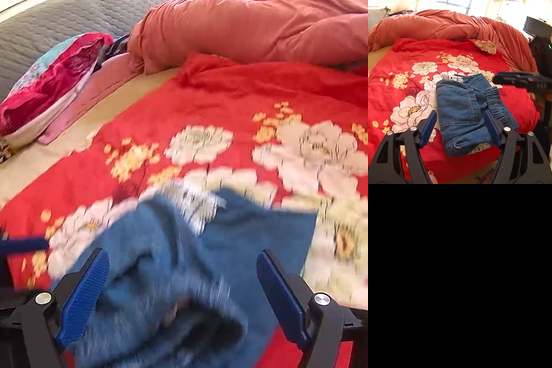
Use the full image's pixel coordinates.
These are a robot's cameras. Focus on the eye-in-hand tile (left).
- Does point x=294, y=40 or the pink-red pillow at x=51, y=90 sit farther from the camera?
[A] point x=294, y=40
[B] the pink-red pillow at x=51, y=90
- [B]
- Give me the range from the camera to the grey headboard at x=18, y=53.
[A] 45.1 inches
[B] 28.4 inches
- [B]
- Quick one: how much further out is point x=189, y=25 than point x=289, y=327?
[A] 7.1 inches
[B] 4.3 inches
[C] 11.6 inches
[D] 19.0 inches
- [D]
